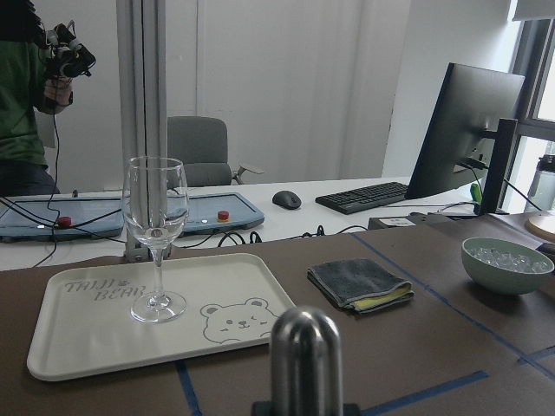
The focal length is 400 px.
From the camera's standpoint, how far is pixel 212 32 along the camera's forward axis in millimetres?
2446

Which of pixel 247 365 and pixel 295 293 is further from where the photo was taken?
pixel 295 293

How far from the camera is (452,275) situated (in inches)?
27.12

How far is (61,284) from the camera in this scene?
56.2 cm

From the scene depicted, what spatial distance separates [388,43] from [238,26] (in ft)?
2.99

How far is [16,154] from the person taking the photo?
1.36 metres

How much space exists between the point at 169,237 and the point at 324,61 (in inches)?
99.01

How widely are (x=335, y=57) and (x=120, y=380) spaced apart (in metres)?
2.57

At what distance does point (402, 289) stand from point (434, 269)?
0.473 ft

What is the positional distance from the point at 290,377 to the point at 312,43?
111.77 inches

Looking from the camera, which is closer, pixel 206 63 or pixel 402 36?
pixel 402 36

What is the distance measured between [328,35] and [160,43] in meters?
2.36

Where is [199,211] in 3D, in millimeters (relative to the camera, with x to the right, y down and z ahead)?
(-216, 2, 1104)

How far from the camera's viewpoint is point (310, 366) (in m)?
0.12

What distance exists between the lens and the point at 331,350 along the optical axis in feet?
0.41

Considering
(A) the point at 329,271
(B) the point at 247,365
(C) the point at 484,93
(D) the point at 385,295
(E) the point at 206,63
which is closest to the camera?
(B) the point at 247,365

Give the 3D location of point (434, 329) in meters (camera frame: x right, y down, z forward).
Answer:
(0.208, 0.159, 0.535)

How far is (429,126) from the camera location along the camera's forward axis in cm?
90.2

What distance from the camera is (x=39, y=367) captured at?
41.2 cm

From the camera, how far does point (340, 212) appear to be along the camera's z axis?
1.26m

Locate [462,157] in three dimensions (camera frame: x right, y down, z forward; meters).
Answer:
(0.488, -0.141, 1.066)

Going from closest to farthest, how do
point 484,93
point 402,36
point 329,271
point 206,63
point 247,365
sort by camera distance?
point 247,365 → point 329,271 → point 484,93 → point 402,36 → point 206,63
